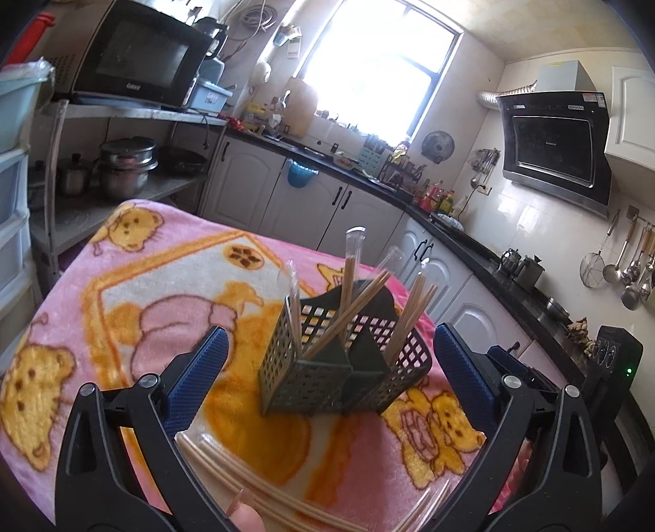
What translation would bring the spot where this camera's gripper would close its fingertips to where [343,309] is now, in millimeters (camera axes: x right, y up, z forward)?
(18, -16, 128)

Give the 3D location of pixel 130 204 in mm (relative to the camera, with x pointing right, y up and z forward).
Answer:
(-439, 127, 430)

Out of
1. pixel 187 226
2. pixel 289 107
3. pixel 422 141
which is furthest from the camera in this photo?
pixel 422 141

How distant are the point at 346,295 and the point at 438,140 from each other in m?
2.088

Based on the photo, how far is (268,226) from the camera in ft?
5.198

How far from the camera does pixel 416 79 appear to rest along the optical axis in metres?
1.734

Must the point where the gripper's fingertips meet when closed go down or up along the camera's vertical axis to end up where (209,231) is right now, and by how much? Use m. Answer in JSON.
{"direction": "up", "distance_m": 0.101}

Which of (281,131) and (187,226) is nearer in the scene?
(187,226)

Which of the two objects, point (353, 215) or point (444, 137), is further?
point (444, 137)

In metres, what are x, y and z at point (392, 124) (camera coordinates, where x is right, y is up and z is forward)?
(0.567, 1.183, 1.907)

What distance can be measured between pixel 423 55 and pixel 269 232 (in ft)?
7.011

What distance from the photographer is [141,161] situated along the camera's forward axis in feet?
2.134

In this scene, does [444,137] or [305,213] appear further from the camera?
[444,137]

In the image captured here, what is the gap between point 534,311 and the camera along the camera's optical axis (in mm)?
598

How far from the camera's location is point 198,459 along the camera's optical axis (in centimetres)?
15.7

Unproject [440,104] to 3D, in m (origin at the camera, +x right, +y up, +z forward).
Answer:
(0.994, 1.365, 1.732)

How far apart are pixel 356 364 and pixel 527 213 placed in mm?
1545

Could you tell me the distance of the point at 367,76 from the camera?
1727 millimetres

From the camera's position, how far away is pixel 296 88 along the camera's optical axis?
1622 mm

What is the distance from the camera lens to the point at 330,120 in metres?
1.823

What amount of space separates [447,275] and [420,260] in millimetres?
245

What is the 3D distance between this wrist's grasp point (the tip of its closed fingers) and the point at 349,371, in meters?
0.117

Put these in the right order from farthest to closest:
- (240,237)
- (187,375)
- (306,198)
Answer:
(306,198) > (240,237) > (187,375)

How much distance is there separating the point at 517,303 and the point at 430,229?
677mm

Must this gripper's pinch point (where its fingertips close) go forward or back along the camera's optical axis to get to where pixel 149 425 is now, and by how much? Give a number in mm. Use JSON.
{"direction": "back", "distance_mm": 87}

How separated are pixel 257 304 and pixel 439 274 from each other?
0.891 m

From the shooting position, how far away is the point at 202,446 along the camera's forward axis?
17.1 centimetres
